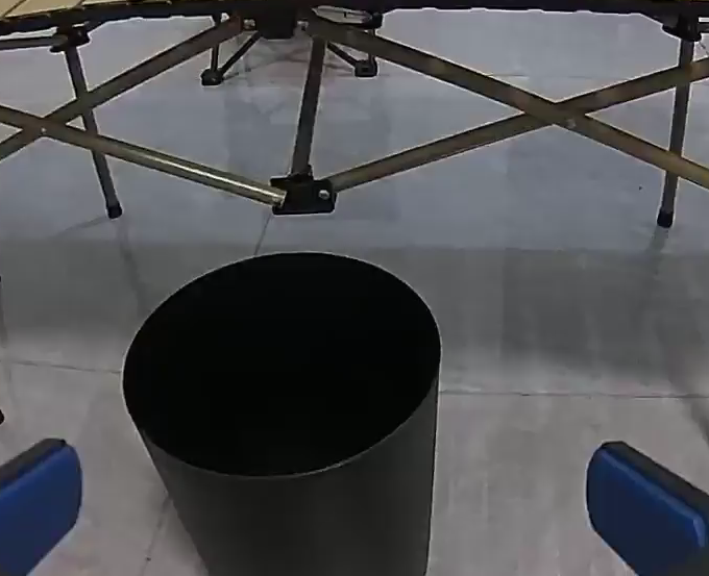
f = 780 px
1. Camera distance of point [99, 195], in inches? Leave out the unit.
47.8
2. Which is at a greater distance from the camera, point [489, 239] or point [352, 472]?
point [489, 239]
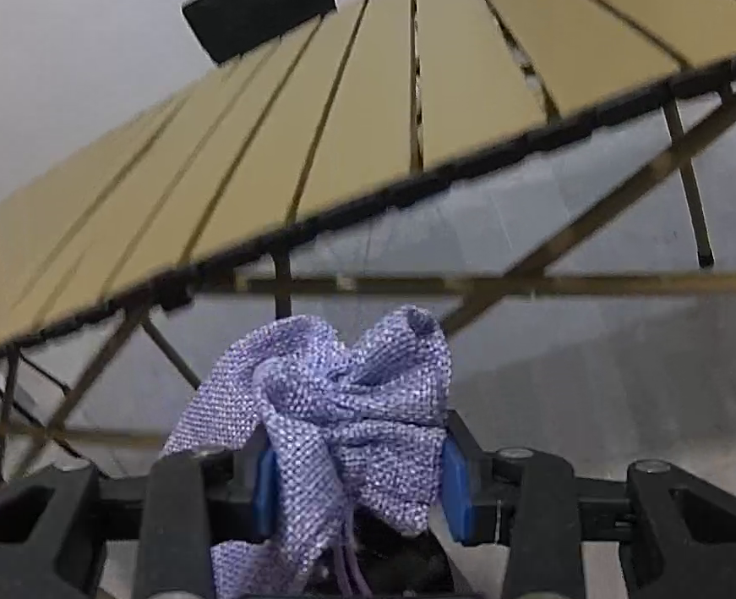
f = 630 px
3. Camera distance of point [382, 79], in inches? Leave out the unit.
14.6
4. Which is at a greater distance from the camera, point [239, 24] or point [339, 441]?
point [239, 24]
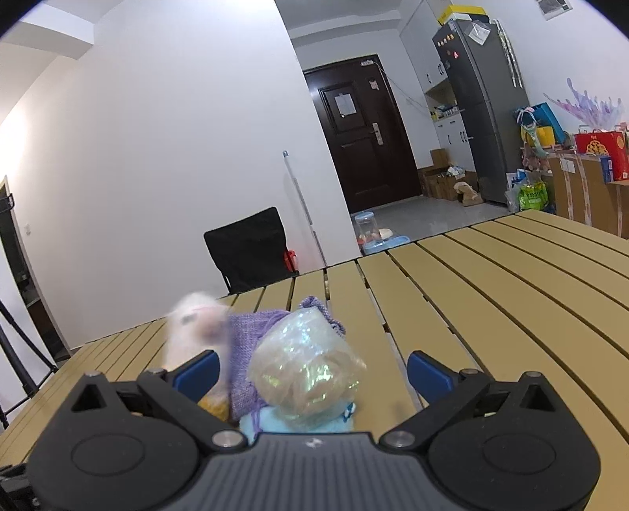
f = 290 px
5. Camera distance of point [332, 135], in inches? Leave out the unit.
145.3
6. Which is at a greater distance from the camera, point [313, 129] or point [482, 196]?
point [482, 196]
